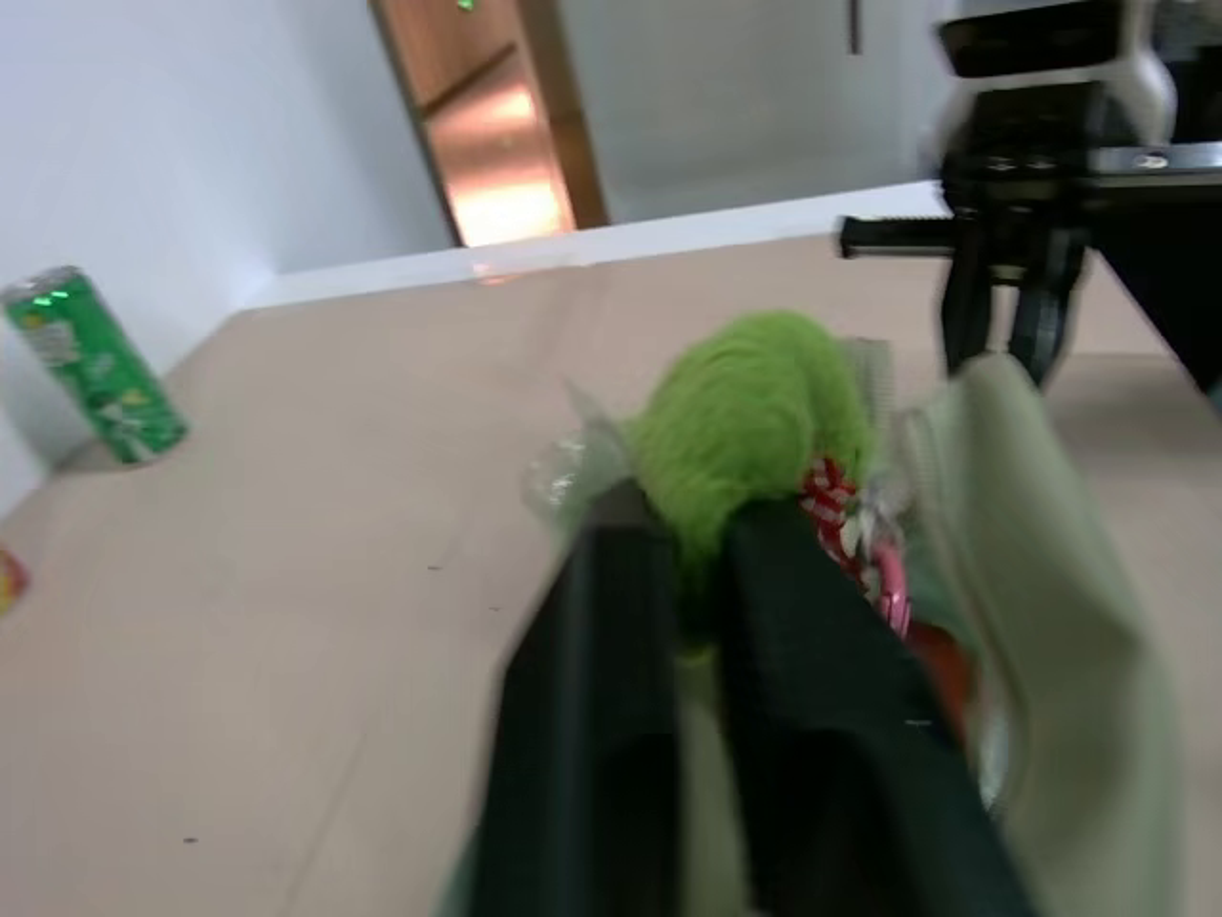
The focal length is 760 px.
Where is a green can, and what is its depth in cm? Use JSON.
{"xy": [58, 310], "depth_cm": 48.5}
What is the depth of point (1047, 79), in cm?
20.7
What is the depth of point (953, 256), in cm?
23.3
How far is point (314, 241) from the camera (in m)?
0.890
